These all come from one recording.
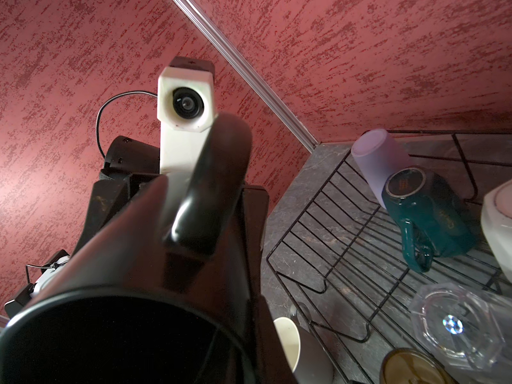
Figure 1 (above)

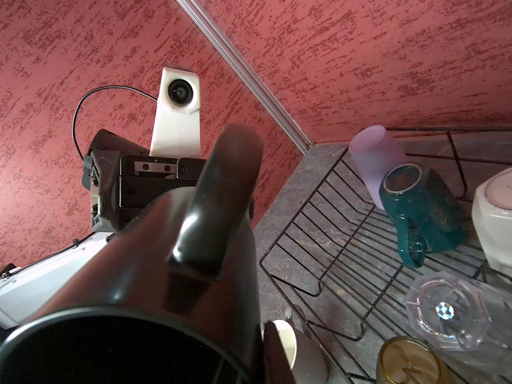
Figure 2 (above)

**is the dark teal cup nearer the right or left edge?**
Right

